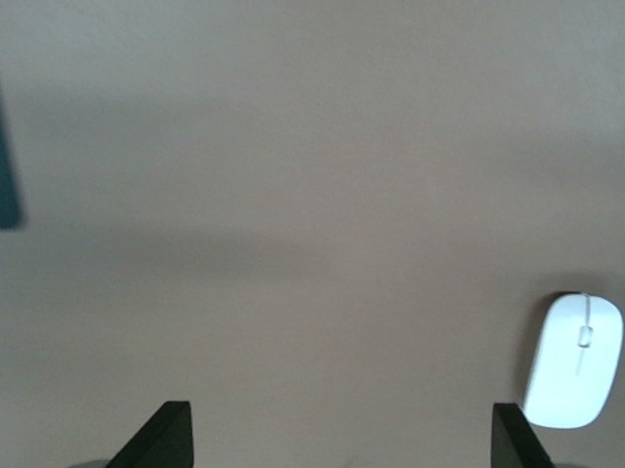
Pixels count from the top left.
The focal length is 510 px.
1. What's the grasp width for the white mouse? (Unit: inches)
2.3 inches
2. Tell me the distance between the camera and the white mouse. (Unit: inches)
14.3 inches
